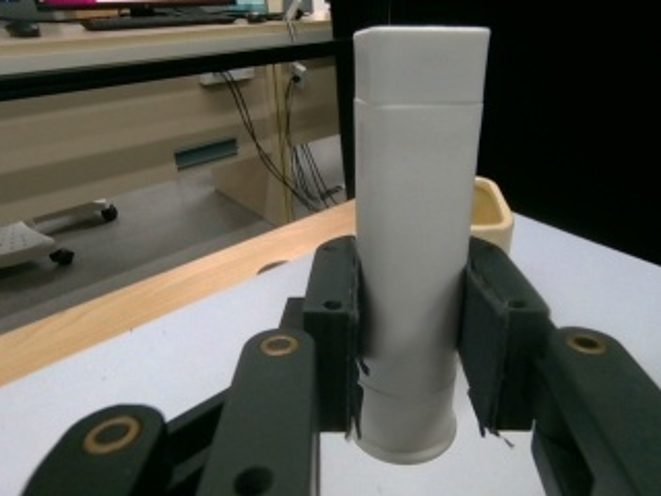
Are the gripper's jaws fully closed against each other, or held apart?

The jaws are held apart, with an object between them.

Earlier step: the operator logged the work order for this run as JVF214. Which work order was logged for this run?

Work order JVF214

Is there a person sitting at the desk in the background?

No, nobody is visible at the desk.

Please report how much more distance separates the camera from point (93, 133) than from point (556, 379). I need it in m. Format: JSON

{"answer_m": 1.189}

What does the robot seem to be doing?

It seems to be picking up or moving a white, tube-like object.

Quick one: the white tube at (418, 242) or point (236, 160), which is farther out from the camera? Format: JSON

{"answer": "point (236, 160)"}

